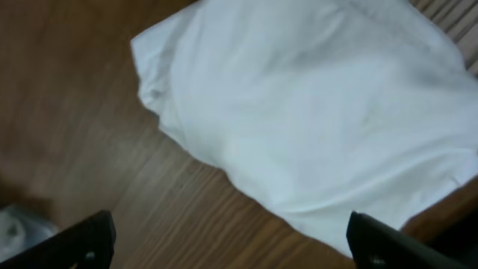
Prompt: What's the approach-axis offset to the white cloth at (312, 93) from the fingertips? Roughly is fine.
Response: 5 in

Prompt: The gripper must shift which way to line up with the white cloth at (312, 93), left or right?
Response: Right

